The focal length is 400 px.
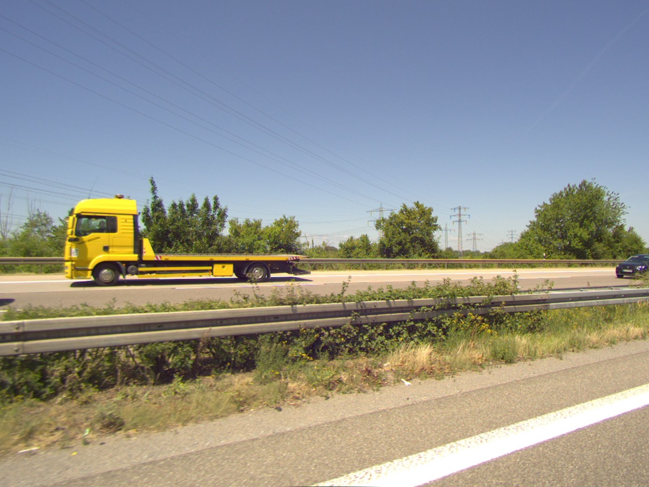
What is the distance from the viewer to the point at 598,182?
160 ft

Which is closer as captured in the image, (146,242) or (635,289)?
(635,289)

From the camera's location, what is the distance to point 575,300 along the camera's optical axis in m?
7.98

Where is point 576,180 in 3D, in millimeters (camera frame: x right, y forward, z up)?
(29217, 45741, 7010)

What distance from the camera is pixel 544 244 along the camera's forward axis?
4490 centimetres

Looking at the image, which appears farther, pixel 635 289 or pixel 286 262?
pixel 286 262

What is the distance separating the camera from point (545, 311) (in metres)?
7.80

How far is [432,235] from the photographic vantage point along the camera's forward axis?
34949 millimetres

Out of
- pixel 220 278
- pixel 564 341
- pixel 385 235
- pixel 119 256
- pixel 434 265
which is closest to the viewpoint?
pixel 564 341

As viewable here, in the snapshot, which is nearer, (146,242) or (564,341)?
(564,341)

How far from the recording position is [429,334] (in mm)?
6108

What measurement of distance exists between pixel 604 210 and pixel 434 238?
2929 cm

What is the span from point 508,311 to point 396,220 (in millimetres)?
27469

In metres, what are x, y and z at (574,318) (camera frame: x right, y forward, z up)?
(4.96, 7.80, -1.42)

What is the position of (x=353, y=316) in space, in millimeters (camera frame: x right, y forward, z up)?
(389, 5441, -963)

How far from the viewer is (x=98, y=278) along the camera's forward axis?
10574mm

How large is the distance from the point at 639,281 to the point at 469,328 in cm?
742

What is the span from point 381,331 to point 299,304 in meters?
1.47

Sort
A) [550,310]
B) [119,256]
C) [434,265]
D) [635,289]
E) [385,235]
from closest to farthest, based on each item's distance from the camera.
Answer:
1. [550,310]
2. [635,289]
3. [119,256]
4. [434,265]
5. [385,235]

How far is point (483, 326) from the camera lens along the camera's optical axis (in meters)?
6.01

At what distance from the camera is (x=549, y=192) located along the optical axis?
46.1 meters

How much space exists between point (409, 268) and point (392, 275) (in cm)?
697

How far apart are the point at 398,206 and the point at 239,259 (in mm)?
21871
